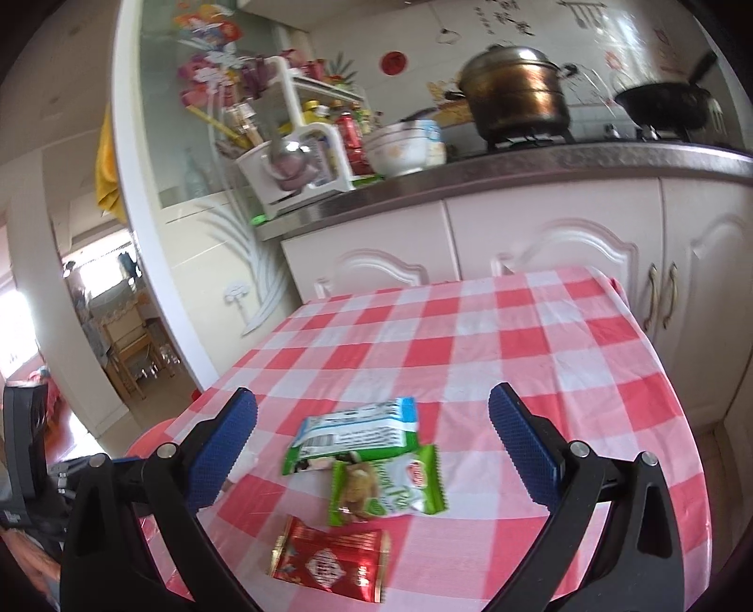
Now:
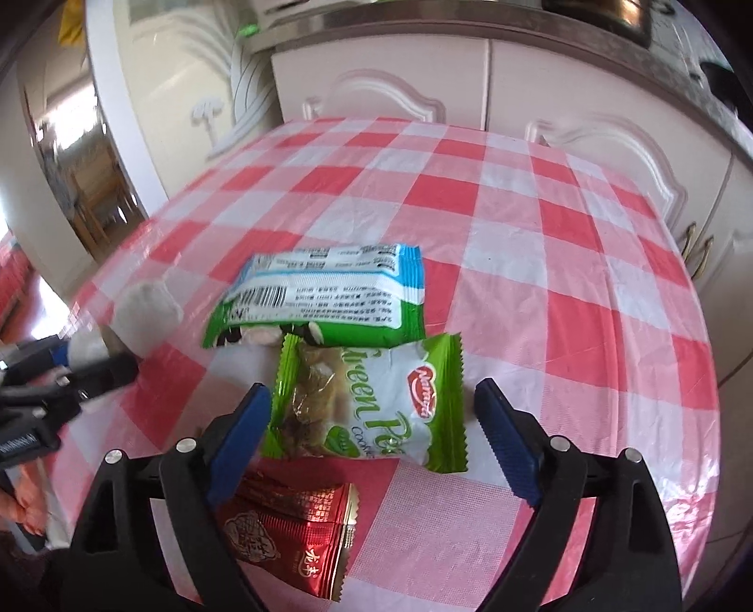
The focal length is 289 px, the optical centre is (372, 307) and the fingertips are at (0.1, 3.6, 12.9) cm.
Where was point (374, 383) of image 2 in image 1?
[389, 474]
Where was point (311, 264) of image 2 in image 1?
[347, 419]
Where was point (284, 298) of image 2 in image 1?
[333, 440]
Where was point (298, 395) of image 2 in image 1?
[346, 489]
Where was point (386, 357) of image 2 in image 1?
[394, 461]
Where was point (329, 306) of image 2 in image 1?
[361, 441]
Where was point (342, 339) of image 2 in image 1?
[370, 457]
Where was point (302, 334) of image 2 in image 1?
[346, 458]
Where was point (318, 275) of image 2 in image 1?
[352, 425]
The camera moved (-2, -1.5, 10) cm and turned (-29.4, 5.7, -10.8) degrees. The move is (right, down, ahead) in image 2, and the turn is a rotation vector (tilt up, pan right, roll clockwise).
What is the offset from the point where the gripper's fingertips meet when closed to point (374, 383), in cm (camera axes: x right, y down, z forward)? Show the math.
Match in image 1: (389, 474)
Lens distortion: too large to triangulate
Depth ≈ 10.4 cm
Right of the camera = (x − centre x) × depth / focal length = (374 − 372) × 10.4 / 289 = 0.1 cm
Down from the camera = (y − centre y) × depth / focal length = (383 − 307) × 10.4 / 289 = 2.7 cm
Offset = (right, down, depth) − fingertips = (0.1, 2.7, 10.4) − (0.1, 3.6, 12.9) = (0.0, -0.9, -2.5) cm
Would the fingertips close on that exact spot? maybe
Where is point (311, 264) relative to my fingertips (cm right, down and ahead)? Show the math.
Match in image 1: (347, 419)
Lens distortion: small
Corrected for the turn = (347, 419) rotated by (29.4, -5.7, 10.8) degrees = (313, 257)
Disparity in y = 257 − 264 = -7 px, too small to triangulate
Depth ≈ 15.8 cm
Right of the camera = (x − centre x) × depth / focal length = (311 − 372) × 15.8 / 289 = -3.3 cm
Down from the camera = (y − centre y) × depth / focal length = (264 − 307) × 15.8 / 289 = -2.4 cm
Offset = (right, down, depth) − fingertips = (-3.3, -2.4, 15.8) − (0.1, 3.6, 12.9) = (-3.4, -6.0, 2.9) cm
Would the fingertips close on that exact spot? no
